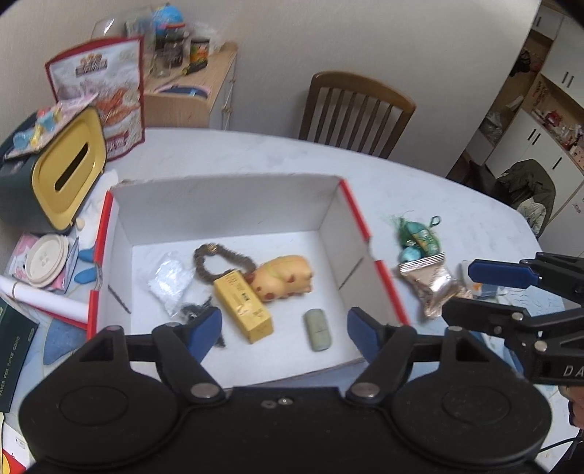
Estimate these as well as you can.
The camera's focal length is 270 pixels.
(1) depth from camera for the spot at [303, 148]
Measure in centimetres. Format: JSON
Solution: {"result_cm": 52.5}
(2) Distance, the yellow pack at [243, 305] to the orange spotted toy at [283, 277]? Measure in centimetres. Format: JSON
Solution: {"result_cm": 5.3}
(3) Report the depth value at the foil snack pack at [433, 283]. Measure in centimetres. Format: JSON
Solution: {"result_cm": 35.0}
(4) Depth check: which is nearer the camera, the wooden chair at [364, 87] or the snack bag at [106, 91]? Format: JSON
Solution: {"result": "snack bag"}
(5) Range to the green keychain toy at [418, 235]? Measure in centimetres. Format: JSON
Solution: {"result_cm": 39.4}
